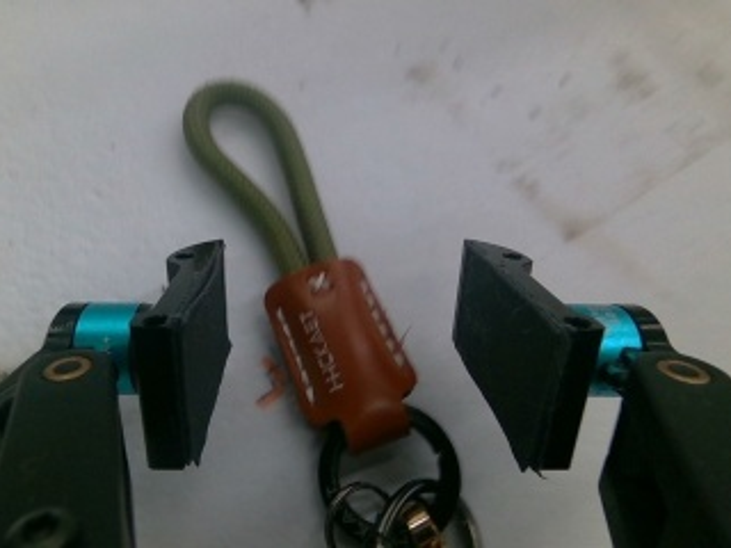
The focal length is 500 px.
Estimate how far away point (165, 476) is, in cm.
10.1
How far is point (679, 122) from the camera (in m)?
0.161
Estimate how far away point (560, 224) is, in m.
0.138
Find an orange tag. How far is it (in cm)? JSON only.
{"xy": [350, 371], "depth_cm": 10.1}
